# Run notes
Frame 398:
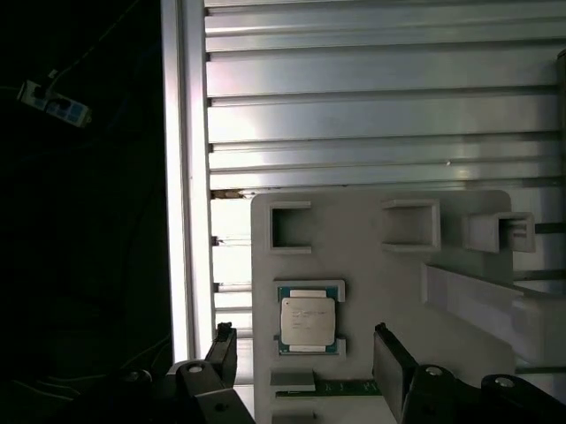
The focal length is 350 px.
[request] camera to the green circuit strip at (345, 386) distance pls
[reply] 28.0 cm
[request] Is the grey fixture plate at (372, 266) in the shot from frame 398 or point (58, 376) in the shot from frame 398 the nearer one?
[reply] The grey fixture plate at (372, 266) in the shot from frame 398
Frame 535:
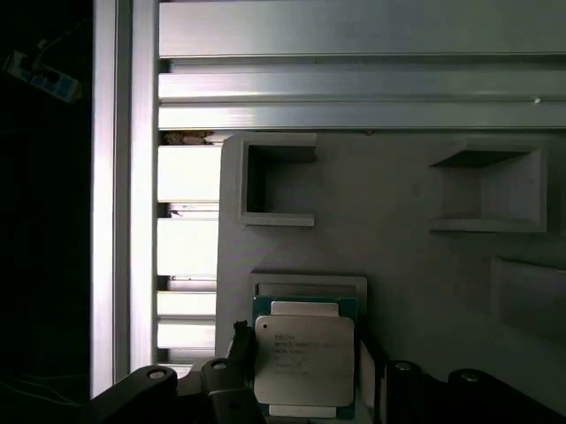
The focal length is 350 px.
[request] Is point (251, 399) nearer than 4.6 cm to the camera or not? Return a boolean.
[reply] False
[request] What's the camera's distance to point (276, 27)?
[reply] 19.0 cm
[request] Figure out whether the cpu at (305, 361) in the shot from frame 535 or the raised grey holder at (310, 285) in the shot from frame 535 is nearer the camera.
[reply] The cpu
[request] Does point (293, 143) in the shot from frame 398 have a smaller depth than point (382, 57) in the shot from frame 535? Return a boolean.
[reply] False
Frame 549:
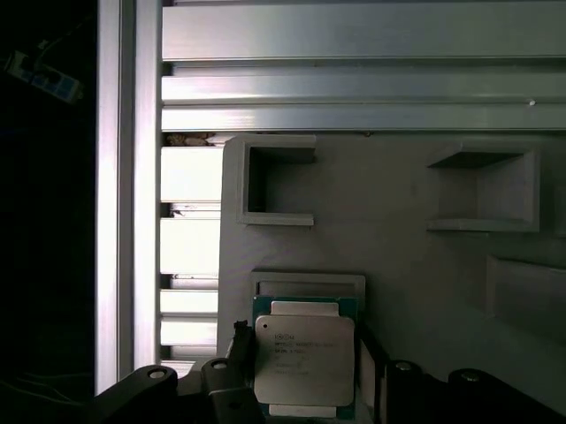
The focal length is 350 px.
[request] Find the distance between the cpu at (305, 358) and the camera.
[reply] 14.7 cm
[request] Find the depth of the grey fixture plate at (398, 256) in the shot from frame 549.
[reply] 18.3 cm
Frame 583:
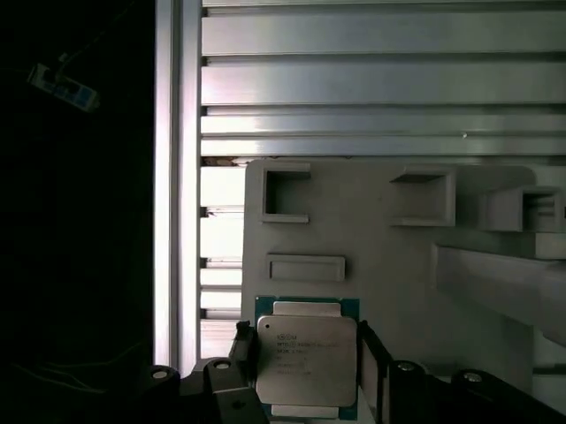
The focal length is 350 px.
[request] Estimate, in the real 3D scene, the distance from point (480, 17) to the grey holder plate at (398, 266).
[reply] 20.0 cm
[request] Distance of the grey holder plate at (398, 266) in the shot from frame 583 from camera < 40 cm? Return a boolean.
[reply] True
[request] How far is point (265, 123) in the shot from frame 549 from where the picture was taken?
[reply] 19.4 cm
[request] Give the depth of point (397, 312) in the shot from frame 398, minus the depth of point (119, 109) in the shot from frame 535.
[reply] 9.7 cm
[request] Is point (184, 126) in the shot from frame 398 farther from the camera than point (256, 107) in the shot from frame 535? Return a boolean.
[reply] True
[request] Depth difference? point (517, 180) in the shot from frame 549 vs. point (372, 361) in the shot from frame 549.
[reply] 2.8 cm
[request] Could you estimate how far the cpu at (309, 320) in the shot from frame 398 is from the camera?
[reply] 27.6 cm
